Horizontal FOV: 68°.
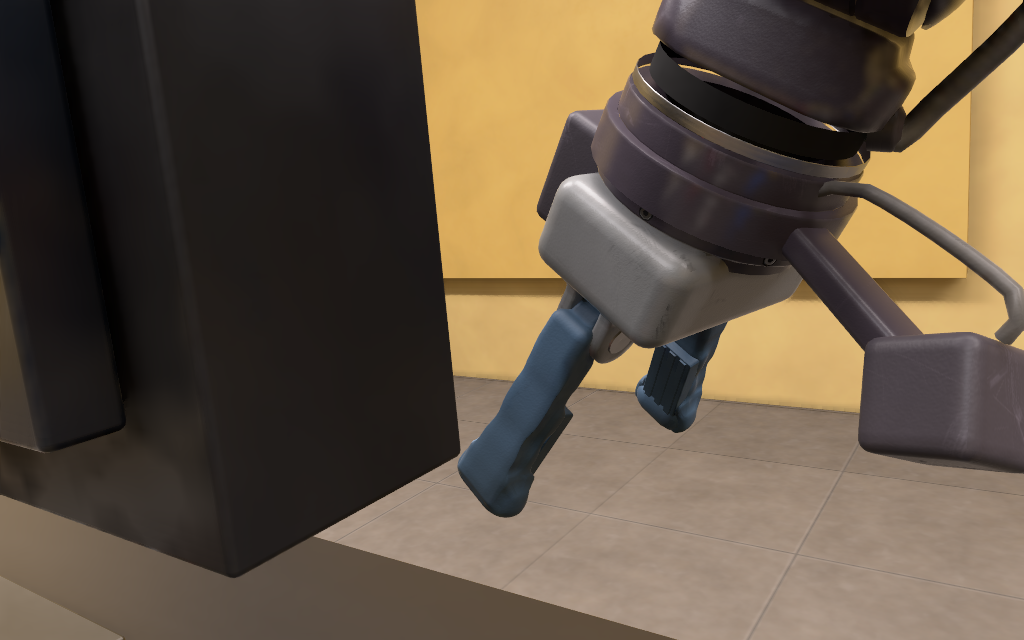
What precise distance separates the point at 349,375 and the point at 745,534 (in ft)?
6.904

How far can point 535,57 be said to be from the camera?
333.8 cm

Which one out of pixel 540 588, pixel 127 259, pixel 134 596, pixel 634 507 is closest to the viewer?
pixel 127 259

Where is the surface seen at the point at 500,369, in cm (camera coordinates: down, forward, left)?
(25.7, 391.5, 6.0)

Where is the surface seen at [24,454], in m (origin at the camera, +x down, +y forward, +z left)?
(0.032, 0.180, 0.116)

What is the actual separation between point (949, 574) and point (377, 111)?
2052mm

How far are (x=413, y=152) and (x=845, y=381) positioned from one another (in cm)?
310.6

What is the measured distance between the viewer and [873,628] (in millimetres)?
1612

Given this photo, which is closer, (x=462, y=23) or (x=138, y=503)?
(x=138, y=503)

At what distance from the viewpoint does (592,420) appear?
3148mm

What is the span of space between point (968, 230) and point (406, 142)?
296.1 centimetres

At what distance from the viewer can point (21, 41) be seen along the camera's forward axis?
0.127 metres

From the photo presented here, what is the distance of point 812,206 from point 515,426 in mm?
99

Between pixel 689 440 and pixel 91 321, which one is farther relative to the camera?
pixel 689 440

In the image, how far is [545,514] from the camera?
229.9cm

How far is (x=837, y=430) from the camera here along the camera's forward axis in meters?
2.793

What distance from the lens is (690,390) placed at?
0.900ft

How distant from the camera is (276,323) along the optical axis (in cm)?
14.5

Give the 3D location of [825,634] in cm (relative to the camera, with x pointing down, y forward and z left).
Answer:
(67.0, 160.6, -66.8)

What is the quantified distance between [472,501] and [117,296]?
2373 mm

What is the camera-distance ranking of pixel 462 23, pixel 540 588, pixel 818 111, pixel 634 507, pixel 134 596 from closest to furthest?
pixel 818 111, pixel 134 596, pixel 540 588, pixel 634 507, pixel 462 23

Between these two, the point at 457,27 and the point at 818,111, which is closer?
the point at 818,111

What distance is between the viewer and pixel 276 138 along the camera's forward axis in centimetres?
14.4
